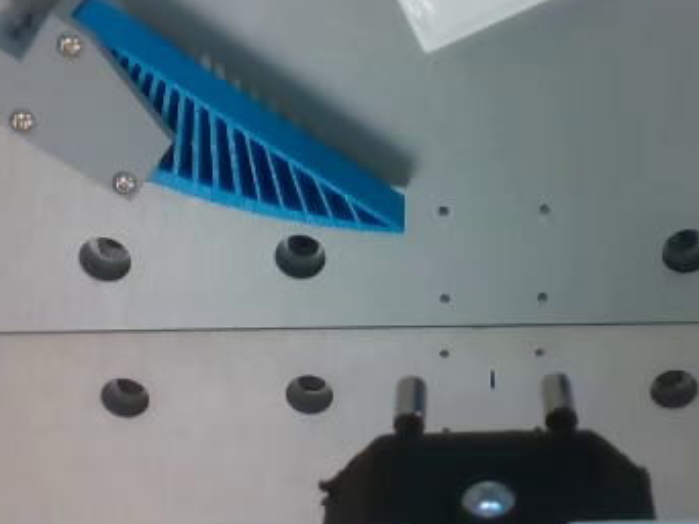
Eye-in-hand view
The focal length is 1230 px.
**Question:** how far away is the point at (552, 5) from the camera in this shot
**Answer:** 15.8 in

**Question:** am i right that the point at (624, 9) is further from camera than the point at (360, 416)
Yes or no?
**Answer:** No

**Question:** how far the point at (526, 306) from the point at (624, 9)
**Answer:** 4.7 in

**Question:** Guess how far the point at (213, 437) is from the lens.
**Answer:** 19.6 in

**Question:** Straight-line distance, the point at (552, 5) to the point at (74, 398)?
**Answer:** 9.4 in

**Question:** Find the distance between the point at (526, 306) and the camera.
**Answer:** 18.0 in

**Question:** Tell me the distance from the viewpoint to the point at (321, 287).
**Answer:** 18.1 in

